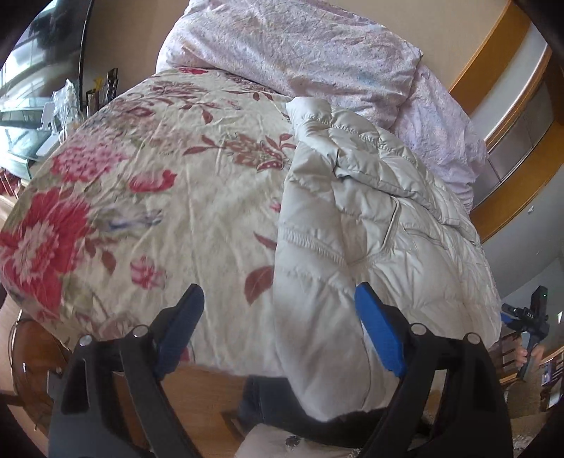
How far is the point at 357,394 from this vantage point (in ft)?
0.331

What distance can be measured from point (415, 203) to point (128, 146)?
1.273 ft

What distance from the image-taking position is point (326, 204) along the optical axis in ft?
0.677

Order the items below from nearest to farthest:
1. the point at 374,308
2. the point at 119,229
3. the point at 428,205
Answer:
the point at 374,308 → the point at 119,229 → the point at 428,205

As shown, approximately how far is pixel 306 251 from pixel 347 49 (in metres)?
0.533

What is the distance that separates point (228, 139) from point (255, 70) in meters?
0.274

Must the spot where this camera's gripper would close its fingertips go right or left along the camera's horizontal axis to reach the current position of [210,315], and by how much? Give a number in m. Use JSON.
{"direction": "left", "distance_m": 0.047}

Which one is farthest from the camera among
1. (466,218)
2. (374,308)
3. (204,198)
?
(466,218)

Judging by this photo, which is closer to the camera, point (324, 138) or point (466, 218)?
point (324, 138)

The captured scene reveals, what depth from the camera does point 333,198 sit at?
220 mm

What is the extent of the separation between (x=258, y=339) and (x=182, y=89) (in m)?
0.384

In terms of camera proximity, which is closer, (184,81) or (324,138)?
(324,138)

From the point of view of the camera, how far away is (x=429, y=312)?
0.561 feet

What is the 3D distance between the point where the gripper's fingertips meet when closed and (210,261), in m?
0.059

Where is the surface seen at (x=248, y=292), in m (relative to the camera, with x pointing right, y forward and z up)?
(-0.024, 0.154, -0.047)

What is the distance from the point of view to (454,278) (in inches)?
8.71

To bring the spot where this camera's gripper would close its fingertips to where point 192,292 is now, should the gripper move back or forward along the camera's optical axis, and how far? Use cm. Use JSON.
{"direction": "back", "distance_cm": 3.3}

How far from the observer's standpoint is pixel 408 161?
0.311m

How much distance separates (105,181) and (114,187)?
0.047 feet

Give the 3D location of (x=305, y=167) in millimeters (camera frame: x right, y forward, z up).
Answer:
(26, 224, 66)

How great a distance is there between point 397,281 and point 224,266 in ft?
0.526

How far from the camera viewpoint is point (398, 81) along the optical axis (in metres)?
0.416

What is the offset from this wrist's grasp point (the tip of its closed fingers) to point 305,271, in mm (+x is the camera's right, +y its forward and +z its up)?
(18, 19, 5)

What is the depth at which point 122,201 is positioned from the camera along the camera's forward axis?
14.5 centimetres

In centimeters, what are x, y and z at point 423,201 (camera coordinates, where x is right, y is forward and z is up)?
(22.9, 29.3, 4.5)

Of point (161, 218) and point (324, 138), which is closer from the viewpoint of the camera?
point (161, 218)

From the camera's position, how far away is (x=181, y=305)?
0.285ft
